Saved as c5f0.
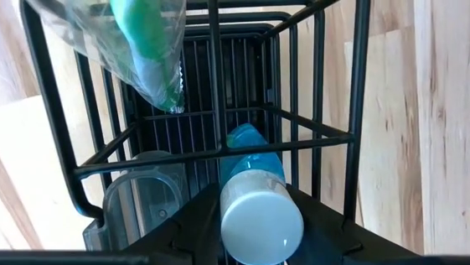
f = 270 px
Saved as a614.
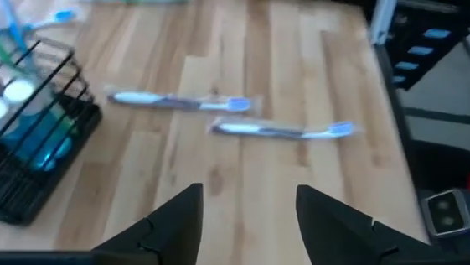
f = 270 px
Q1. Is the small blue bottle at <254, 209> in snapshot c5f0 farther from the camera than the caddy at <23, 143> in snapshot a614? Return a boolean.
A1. false

